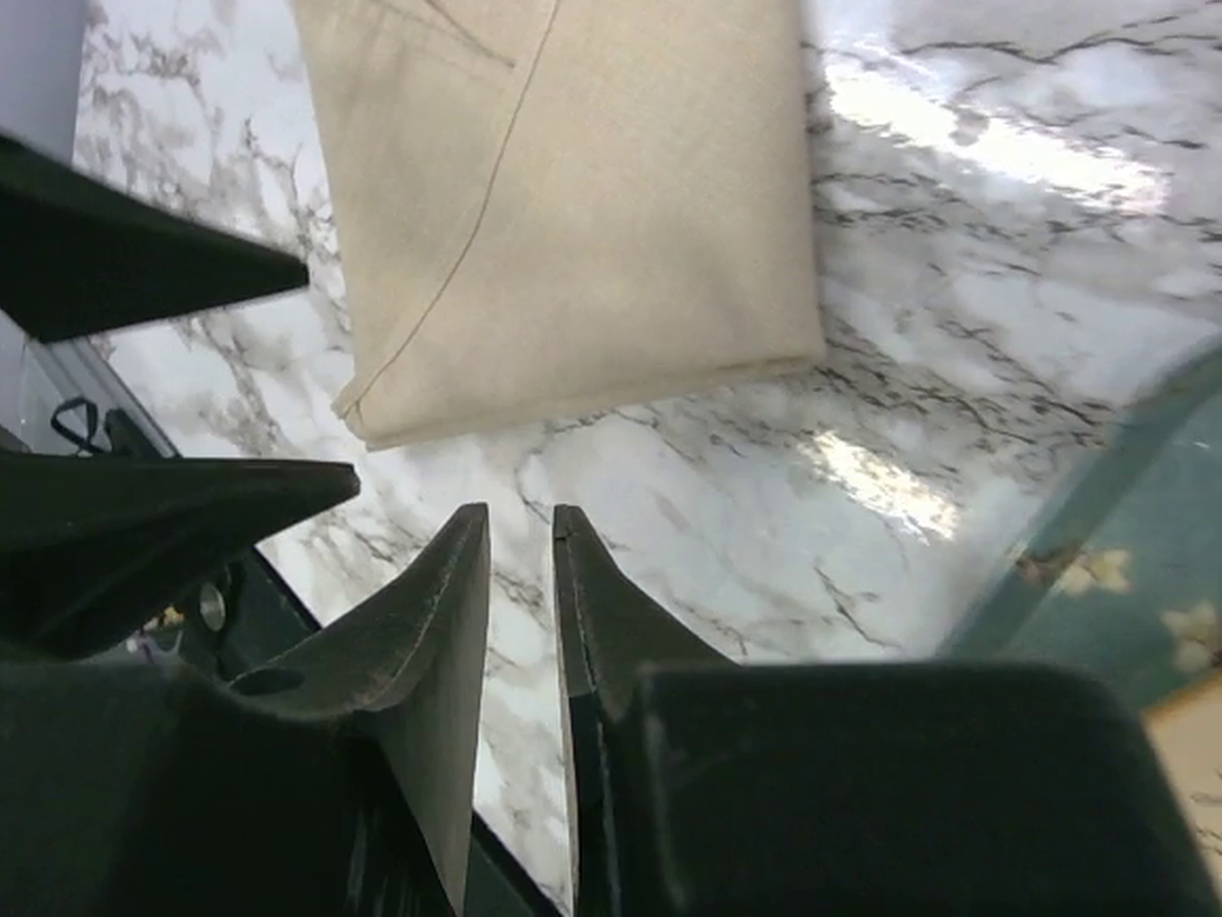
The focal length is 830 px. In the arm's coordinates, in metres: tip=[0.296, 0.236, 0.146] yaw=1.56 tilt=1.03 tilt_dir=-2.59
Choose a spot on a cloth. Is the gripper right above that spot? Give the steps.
Cloth: pixel (559, 104)
Spot straight below the gripper: (825, 460)
Offset right in the picture ≈ -0.096 m
Offset up in the picture ≈ 0.124 m
Picture right, in the arm's axes = (cos(yaw), sin(yaw)) = (cos(1.56), sin(1.56)) = (0.011, 1.000)
Picture up, in the arm's axes = (-sin(yaw), cos(yaw)) = (-1.000, 0.011)
Move = offset right × picture right + offset up × picture up = -0.096 × (0.011, 1.000) + 0.124 × (-1.000, 0.011) = (-0.125, -0.095) m
Target = tip + move = (0.296, 0.236) + (-0.125, -0.095) = (0.171, 0.141) m
Length of the move = √((-0.125)² + (-0.095)²) = 0.157 m
Lined up (within 0.02 m)? 0.157 ≥ 0.02, so no
